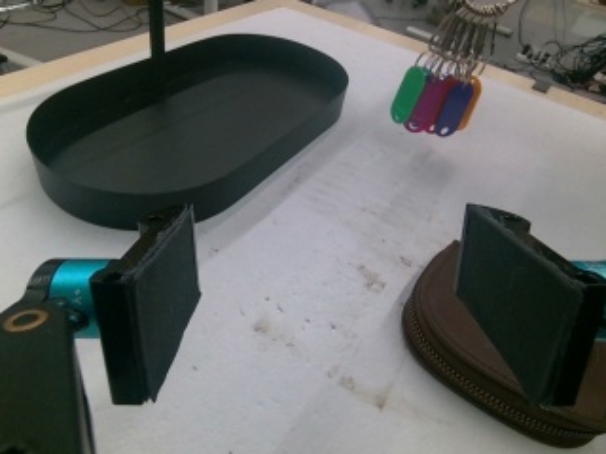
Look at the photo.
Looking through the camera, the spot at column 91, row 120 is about 31.8 cm away.
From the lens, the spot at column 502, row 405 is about 19.2 cm away.
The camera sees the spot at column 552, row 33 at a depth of 284.3 cm.
